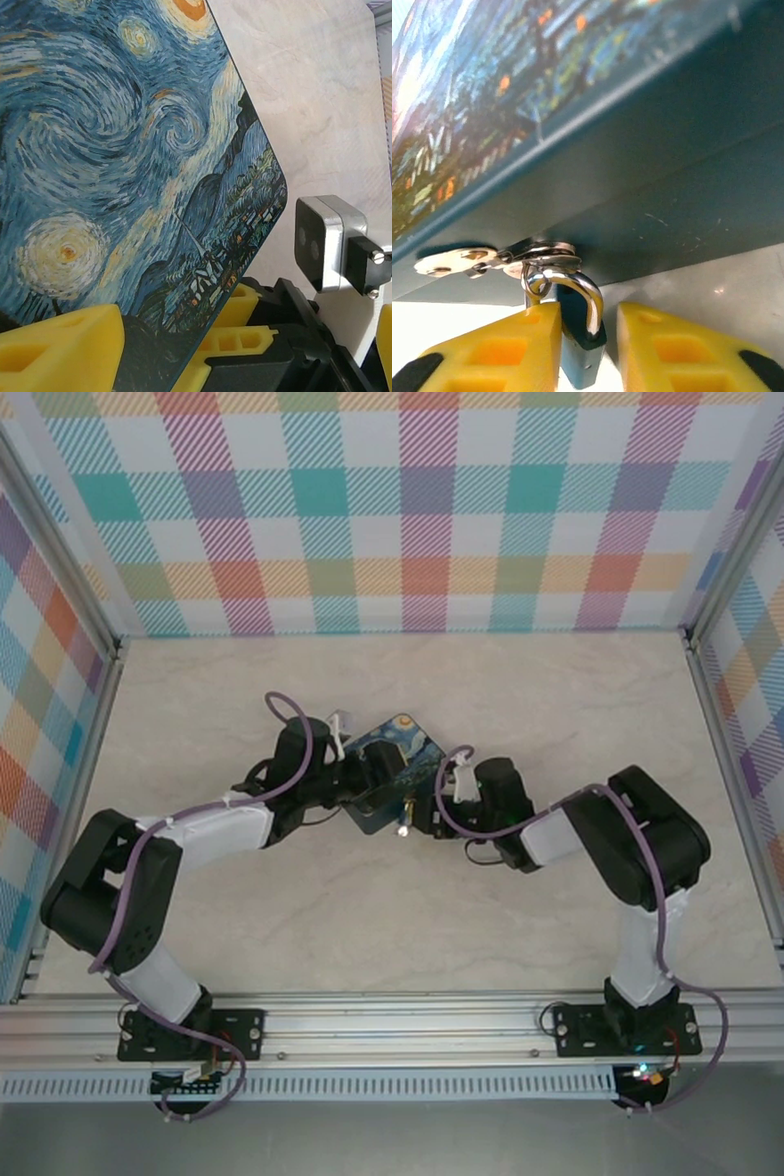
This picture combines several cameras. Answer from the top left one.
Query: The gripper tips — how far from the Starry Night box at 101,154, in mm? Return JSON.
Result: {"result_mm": 64}
